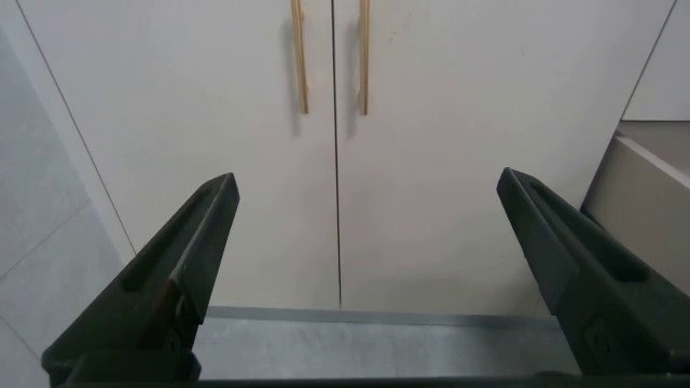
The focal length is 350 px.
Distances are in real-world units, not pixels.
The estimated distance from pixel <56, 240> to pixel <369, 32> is 57 cm.
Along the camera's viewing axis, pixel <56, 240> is 55 cm out.
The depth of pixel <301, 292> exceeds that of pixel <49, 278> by 18 cm.
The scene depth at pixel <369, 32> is 42 cm.
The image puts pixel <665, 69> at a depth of 45 cm.
